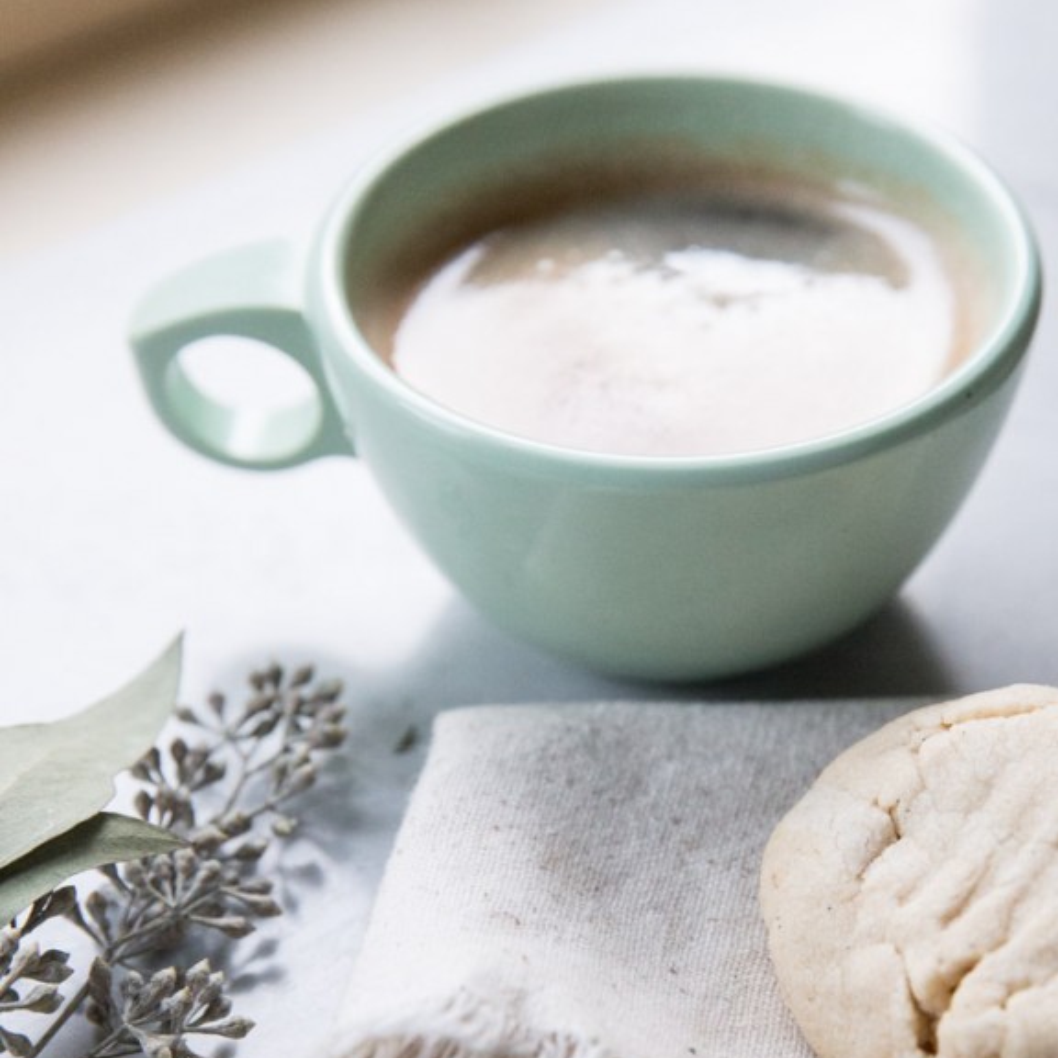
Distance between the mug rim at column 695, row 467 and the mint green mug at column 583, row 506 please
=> 16 mm.
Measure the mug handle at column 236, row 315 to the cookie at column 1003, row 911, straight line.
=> 145 mm.
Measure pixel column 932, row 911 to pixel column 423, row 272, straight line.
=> 141 mm.
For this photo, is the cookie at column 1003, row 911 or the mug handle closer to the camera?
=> The cookie.
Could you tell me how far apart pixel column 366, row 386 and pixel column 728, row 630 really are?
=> 60 mm.
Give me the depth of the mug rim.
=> 384 mm.
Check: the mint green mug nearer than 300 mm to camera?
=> No.
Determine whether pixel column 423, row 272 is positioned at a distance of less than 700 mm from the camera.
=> Yes.
